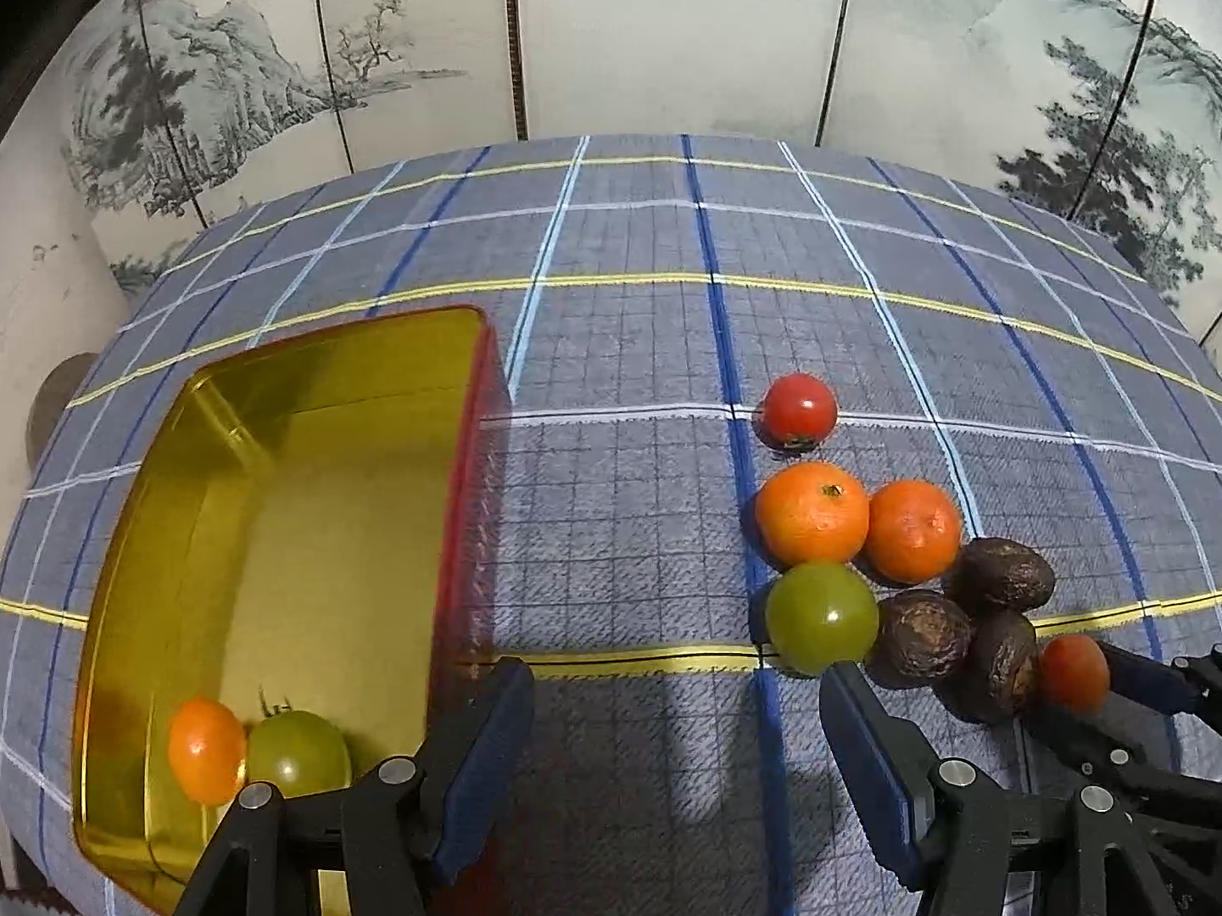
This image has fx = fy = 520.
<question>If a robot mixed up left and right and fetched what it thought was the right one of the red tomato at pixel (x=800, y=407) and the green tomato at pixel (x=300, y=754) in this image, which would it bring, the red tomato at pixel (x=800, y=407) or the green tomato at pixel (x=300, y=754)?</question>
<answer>The green tomato</answer>
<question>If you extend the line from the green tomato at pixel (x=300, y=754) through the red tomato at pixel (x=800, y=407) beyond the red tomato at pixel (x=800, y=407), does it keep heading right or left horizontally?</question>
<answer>Right</answer>
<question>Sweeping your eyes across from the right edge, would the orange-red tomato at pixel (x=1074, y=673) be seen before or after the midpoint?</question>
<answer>Before</answer>
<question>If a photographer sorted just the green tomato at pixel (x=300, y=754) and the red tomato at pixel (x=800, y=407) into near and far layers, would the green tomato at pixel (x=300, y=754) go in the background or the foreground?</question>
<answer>The foreground</answer>
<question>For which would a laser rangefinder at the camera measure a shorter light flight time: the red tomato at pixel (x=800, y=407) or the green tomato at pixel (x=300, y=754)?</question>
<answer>The green tomato</answer>
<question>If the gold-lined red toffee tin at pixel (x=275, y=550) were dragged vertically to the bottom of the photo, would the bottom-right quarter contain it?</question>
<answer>No</answer>
